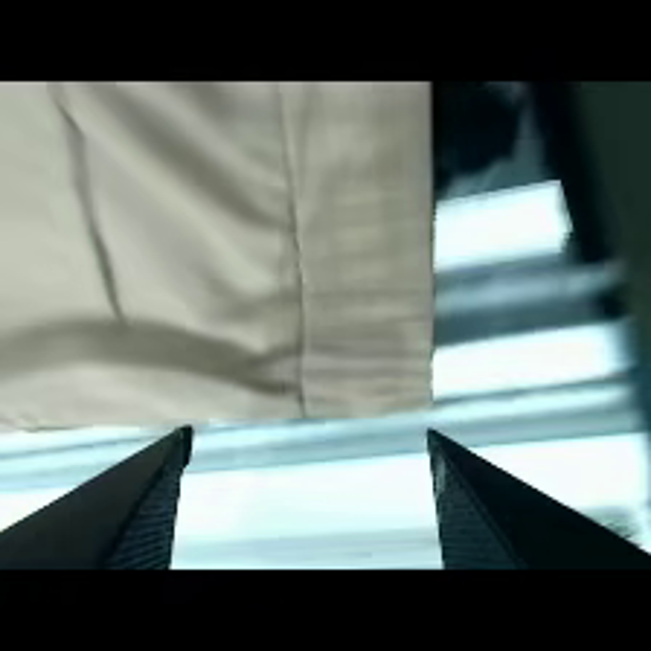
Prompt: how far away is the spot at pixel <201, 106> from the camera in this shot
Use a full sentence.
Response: The spot at pixel <201, 106> has a depth from the camera of 23.3 centimetres.

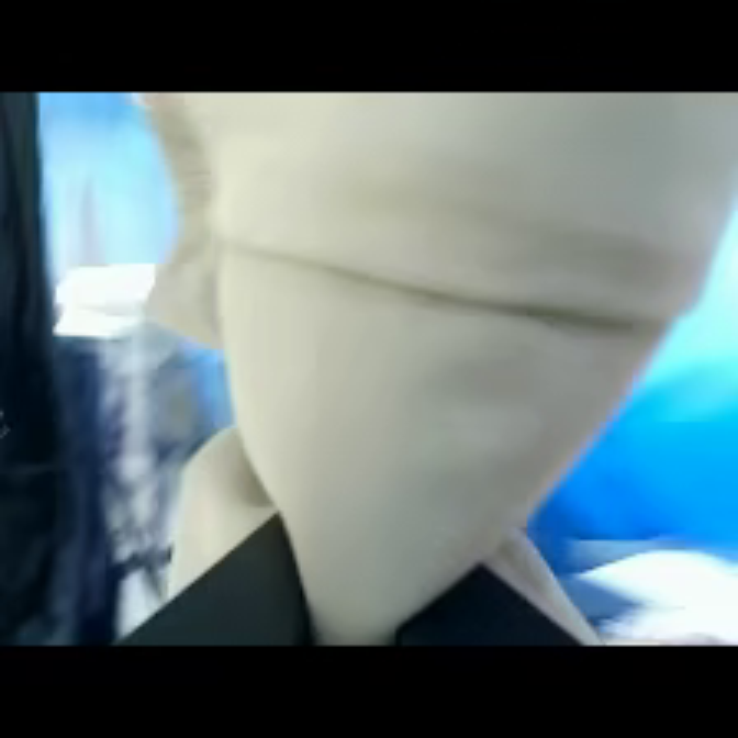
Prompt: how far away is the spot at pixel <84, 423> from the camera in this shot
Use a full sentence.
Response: The spot at pixel <84, 423> has a depth from the camera of 68.1 centimetres.

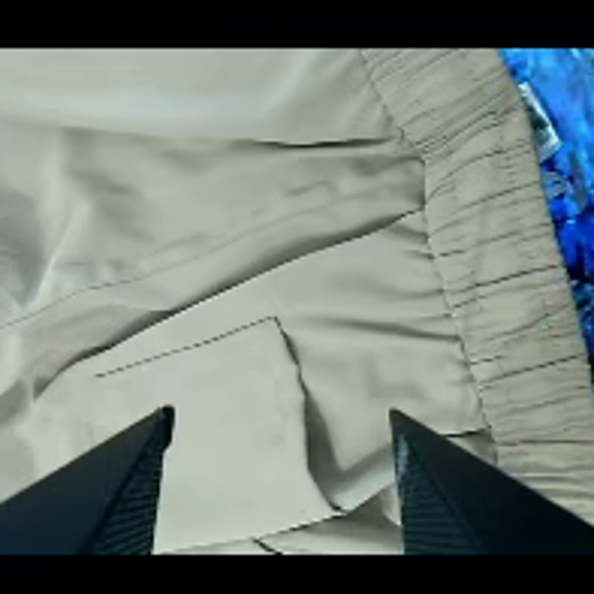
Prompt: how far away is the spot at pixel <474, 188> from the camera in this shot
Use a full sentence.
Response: The spot at pixel <474, 188> has a depth from the camera of 29.8 centimetres.

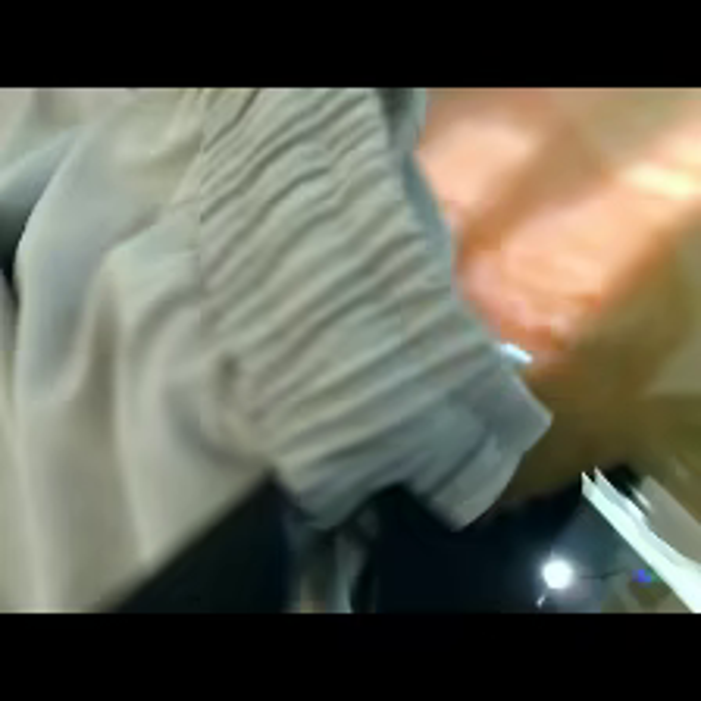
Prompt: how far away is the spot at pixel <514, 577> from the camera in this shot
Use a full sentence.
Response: The spot at pixel <514, 577> has a depth from the camera of 11.4 centimetres.

